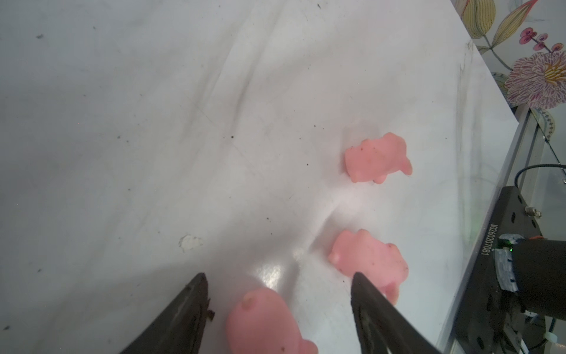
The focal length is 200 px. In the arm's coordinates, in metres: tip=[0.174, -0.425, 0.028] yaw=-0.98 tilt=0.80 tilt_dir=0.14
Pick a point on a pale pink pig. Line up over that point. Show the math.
Pale pink pig: at (262, 328)
Where the gripper would land: (263, 276)
Error right in the picture ≈ -0.008 m
Error up in the picture ≈ -0.014 m
Picture right, in the arm's axes = (cos(yaw), sin(yaw)) = (cos(-0.98), sin(-0.98)) = (0.557, -0.830)
Picture up, in the arm's axes = (-sin(yaw), cos(yaw)) = (0.830, 0.557)
Move = error right × picture right + error up × picture up = -0.008 × (0.557, -0.830) + (-0.014) × (0.830, 0.557) = (-0.016, -0.001) m
Target = tip + move = (0.174, -0.425) + (-0.016, -0.001) = (0.158, -0.426) m
Distance to move = √((-0.016)² + (-0.001)²) = 0.016 m
Lined up to begin with (within 0.02 m)? 0.016 < 0.02, so yes
